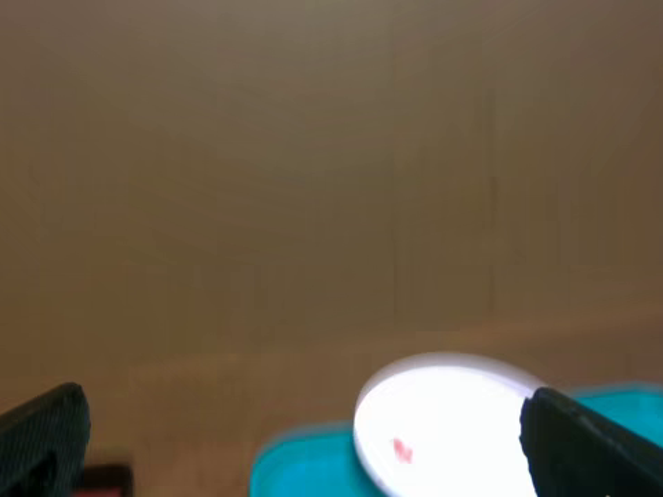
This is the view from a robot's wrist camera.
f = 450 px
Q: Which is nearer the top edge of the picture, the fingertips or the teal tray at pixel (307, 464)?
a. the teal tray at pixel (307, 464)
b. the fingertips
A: b. the fingertips
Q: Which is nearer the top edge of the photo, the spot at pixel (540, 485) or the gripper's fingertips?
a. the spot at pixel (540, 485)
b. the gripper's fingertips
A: b. the gripper's fingertips
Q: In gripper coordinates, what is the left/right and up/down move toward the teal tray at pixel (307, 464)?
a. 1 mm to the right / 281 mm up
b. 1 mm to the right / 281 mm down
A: b. 1 mm to the right / 281 mm down
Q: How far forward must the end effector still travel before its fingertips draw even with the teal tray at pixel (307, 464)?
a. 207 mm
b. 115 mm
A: a. 207 mm
